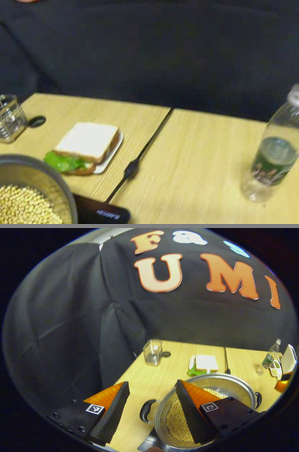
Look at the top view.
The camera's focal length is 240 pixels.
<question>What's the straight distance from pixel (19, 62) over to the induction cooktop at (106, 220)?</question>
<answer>About 83.6 centimetres.</answer>
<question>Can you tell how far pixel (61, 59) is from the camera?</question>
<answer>About 77.3 centimetres.</answer>
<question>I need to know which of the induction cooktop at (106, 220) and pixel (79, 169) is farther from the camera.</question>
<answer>Pixel (79, 169).</answer>
